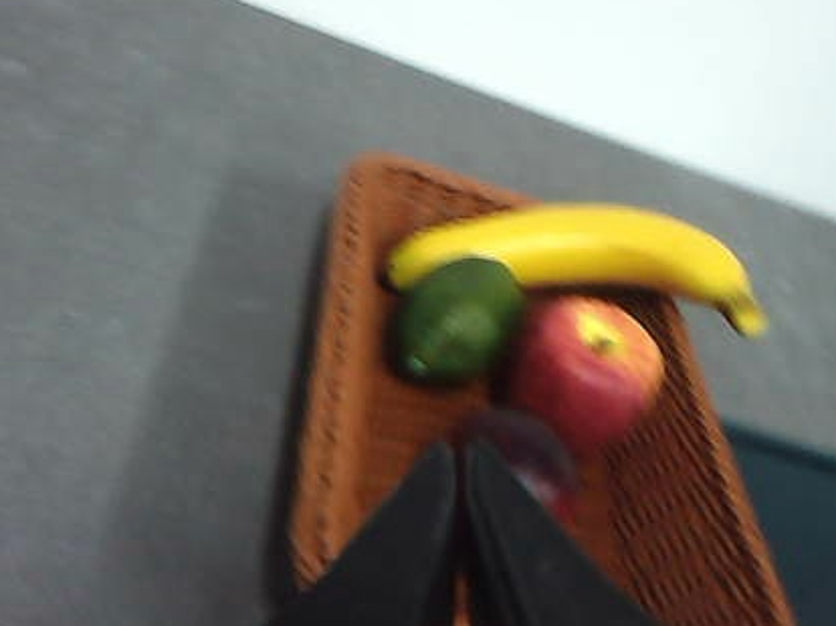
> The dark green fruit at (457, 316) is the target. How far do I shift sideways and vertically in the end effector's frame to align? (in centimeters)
left: 0.3 / down: 10.7
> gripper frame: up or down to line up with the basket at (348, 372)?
down
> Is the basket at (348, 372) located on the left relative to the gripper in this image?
yes
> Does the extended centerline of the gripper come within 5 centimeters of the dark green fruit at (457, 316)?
no
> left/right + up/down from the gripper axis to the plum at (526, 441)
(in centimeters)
right: 2.4 / down: 12.6
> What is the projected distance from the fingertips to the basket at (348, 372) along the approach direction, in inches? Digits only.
8.6
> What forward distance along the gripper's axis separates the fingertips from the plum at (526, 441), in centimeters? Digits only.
20.7
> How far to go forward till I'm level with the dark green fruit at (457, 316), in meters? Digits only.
0.282
